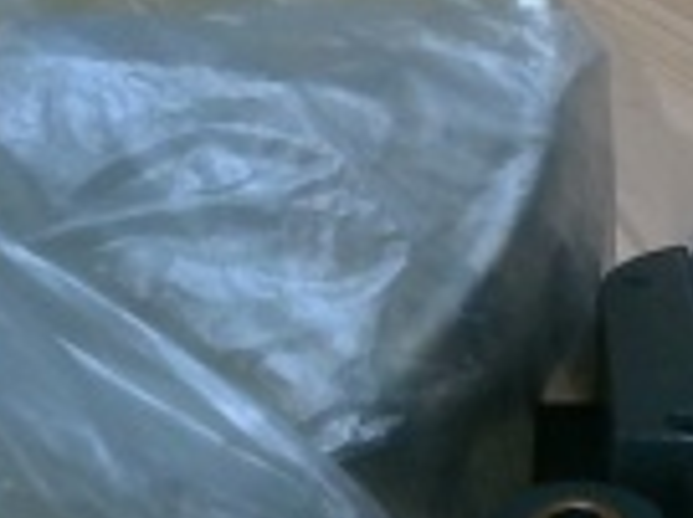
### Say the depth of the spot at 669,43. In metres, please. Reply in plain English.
The distance between the lens and the spot at 669,43 is 0.240 metres.

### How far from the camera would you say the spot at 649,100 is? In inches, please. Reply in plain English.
The depth of the spot at 649,100 is 9.3 inches.

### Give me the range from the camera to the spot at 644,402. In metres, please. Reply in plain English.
Seen from the camera, the spot at 644,402 lies at a depth of 0.082 metres.

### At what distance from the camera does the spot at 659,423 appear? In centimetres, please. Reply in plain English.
Seen from the camera, the spot at 659,423 lies at a depth of 7.9 centimetres.

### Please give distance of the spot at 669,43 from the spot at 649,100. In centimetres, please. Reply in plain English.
A string stretched from the spot at 669,43 to the spot at 649,100 would measure 1.6 centimetres.

